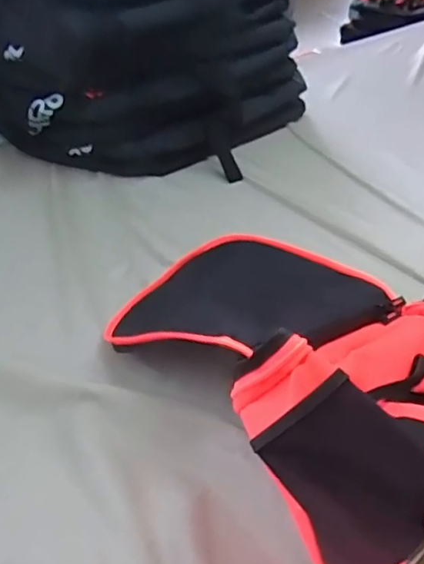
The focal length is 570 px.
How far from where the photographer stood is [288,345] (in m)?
0.383

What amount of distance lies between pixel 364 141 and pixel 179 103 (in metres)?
0.360

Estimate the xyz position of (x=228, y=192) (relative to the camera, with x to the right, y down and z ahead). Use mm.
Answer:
(25, -137, 877)

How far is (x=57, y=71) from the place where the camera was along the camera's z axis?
0.804 metres

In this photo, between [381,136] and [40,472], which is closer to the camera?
[40,472]

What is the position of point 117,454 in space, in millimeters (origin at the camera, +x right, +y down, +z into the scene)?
(-87, 159, 519)

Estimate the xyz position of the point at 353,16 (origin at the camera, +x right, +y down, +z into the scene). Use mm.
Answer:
(559, -1047, 2263)

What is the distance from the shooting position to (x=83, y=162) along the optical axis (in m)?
0.889

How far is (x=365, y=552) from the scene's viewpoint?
37.0cm

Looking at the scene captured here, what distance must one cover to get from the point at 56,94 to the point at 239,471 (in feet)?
1.961

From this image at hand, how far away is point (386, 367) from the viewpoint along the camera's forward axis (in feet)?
1.772

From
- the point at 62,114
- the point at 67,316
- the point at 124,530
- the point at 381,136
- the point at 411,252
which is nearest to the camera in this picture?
the point at 124,530

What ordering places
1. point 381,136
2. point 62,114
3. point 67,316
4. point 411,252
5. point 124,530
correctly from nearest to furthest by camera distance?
1. point 124,530
2. point 67,316
3. point 411,252
4. point 62,114
5. point 381,136

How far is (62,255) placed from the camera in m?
0.739

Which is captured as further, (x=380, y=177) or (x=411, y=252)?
(x=380, y=177)

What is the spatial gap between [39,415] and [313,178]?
55.9cm

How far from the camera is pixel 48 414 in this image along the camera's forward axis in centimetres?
54.1

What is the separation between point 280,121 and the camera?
1.016 metres

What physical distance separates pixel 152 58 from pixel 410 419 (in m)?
0.582

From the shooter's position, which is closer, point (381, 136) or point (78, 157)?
point (78, 157)

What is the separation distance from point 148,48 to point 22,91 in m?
0.214

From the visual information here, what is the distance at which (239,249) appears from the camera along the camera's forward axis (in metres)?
0.723

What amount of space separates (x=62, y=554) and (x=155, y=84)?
61.6cm
